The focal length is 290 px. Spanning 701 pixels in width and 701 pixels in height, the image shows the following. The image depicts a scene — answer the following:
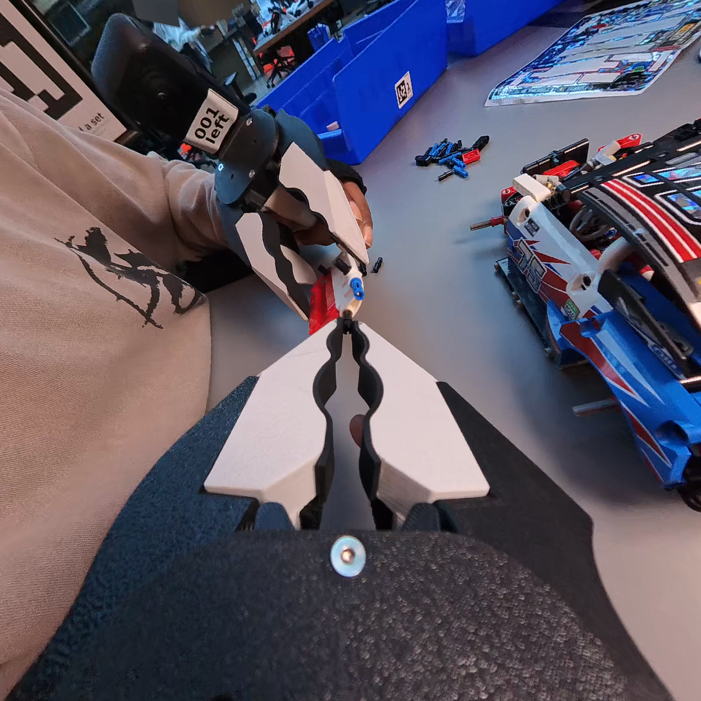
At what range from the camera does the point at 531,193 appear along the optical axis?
18.4 cm

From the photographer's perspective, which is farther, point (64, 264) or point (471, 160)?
point (471, 160)

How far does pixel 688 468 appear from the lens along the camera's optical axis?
10.0cm

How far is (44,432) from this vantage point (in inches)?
6.97

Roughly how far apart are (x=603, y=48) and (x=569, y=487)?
1.551ft

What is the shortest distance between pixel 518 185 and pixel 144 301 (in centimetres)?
32.9

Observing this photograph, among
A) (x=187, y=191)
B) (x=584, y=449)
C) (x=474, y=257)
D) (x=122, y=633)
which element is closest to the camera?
(x=122, y=633)

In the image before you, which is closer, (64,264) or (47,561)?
(47,561)

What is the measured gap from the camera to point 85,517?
0.17 meters

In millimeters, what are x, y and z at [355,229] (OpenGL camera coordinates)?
(3, 74, -179)

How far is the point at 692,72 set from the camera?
0.25 metres

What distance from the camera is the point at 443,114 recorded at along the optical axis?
0.41 metres

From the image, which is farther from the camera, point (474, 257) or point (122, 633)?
point (474, 257)

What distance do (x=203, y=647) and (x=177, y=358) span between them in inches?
11.01

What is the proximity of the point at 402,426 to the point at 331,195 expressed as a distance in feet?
0.51

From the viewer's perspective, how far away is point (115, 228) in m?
0.33

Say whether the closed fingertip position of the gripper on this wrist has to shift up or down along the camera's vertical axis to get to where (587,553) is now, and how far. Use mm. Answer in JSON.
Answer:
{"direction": "down", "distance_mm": 51}

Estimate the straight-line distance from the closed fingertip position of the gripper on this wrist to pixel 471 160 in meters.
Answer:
0.27

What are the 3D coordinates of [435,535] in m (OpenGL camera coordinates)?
(0.015, -0.033, -0.052)

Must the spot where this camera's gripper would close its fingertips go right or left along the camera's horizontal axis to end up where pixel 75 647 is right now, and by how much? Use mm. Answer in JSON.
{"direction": "left", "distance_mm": 40}

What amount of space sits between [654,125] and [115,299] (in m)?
0.47

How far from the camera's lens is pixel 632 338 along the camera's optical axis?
0.11m

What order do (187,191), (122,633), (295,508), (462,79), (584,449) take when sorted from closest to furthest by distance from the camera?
(122,633) < (295,508) < (584,449) < (187,191) < (462,79)

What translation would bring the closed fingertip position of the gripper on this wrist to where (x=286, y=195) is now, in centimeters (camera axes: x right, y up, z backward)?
(-5.0, 10.7, -7.9)

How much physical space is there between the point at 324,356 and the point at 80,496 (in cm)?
18.2

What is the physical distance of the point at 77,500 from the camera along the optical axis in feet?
0.56

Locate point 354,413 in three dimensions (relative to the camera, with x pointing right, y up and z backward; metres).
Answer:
(0.003, -0.043, -0.203)
